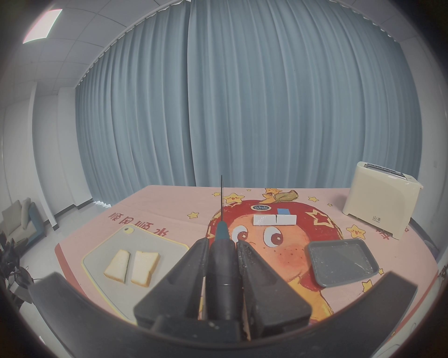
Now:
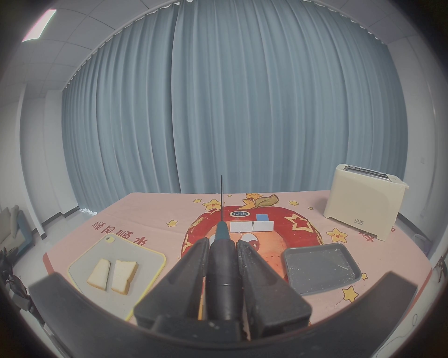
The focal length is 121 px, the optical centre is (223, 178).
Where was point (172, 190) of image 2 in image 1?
[187, 184]
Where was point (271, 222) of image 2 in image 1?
[294, 216]
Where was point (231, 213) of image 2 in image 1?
[252, 207]
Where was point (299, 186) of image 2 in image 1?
[315, 183]
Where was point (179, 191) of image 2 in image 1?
[195, 184]
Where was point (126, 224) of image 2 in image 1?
[145, 215]
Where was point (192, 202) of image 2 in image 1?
[211, 195]
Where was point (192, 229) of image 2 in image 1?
[214, 221]
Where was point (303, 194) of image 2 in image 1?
[322, 191]
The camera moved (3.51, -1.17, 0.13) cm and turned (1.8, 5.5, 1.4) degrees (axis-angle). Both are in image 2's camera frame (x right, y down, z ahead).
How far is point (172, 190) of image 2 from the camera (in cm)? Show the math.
In image 1: (187, 184)
Lens distortion: small
With the camera's turn undone = (187, 184) rotated by (-1.8, -5.5, -1.4) degrees = (174, 189)
Shift in x = 174 − 172 = 2 px, too small to triangulate
Depth ≈ 111.9 cm
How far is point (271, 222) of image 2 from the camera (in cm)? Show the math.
In image 1: (294, 216)
Lens distortion: too large to triangulate
Depth ≈ 30.0 cm
